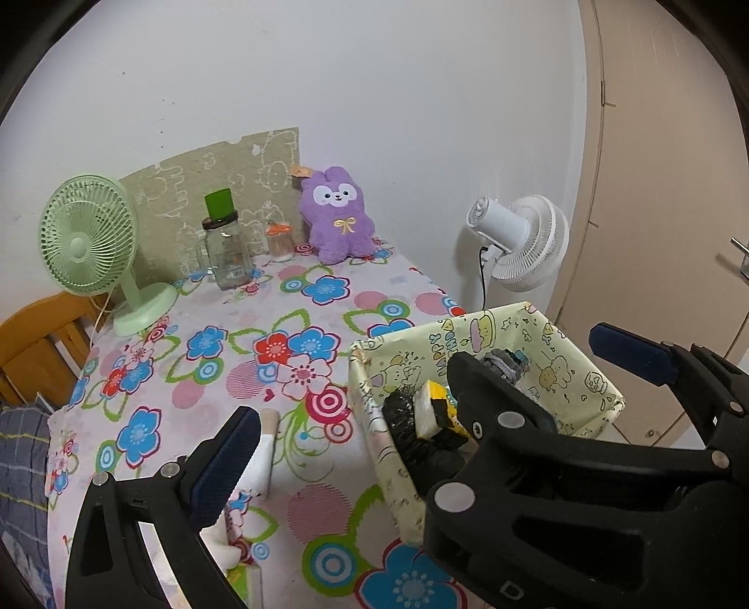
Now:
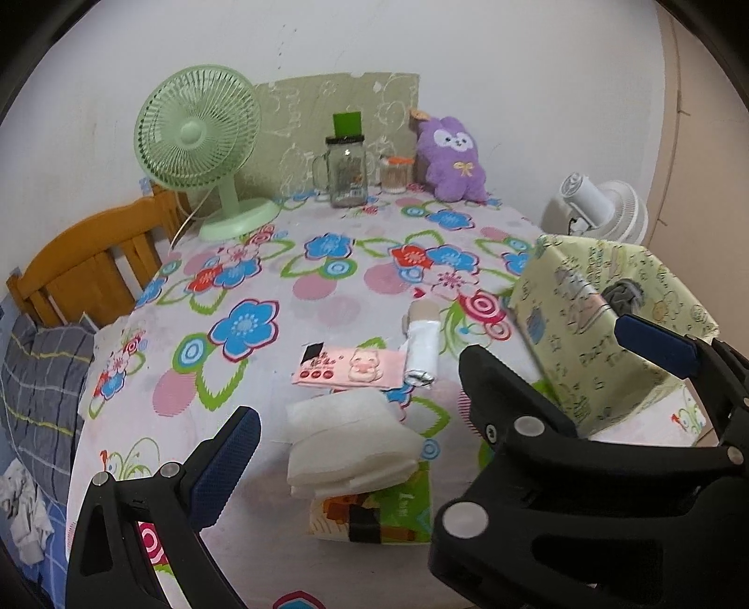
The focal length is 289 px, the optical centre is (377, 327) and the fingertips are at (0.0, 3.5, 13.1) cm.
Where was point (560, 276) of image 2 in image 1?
[360, 397]
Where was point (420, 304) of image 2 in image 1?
[262, 412]
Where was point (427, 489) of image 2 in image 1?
[246, 587]
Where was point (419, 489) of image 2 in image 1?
[239, 585]
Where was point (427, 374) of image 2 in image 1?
[252, 490]
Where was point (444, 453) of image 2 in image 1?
[272, 555]
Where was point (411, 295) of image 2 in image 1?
[262, 399]
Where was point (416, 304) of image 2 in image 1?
[261, 411]
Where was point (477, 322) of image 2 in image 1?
[319, 424]
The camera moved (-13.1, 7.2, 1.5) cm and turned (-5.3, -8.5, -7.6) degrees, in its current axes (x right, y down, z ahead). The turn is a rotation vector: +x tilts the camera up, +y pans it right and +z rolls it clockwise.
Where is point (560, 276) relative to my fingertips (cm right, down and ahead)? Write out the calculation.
Same point in image 1: (360, 397)
Lens distortion: too large to triangulate
Estimated depth ≈ 19.2 cm
Right of the camera ≈ 14.3 cm
Down from the camera ≈ -4.0 cm
Offset = (right, down, depth) − fingertips = (14.3, -4.0, 19.2) − (0.0, 3.5, 13.1) = (14.3, -7.5, 6.1) cm
Between the fingers? no
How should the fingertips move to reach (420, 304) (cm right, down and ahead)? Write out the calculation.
Same point in image 1: (262, 412)
Lens distortion: too large to triangulate
Estimated depth ≈ 28.0 cm
Right of the camera = (x − centre x) × depth / focal length = (420 − 377) × 28.0 / 289 = 4.2 cm
Down from the camera = (y − centre y) × depth / focal length = (304 − 327) × 28.0 / 289 = -2.2 cm
Offset = (right, down, depth) − fingertips = (4.2, -2.2, 28.0) − (0.0, 3.5, 13.1) = (4.2, -5.7, 14.9) cm
Between the fingers? no
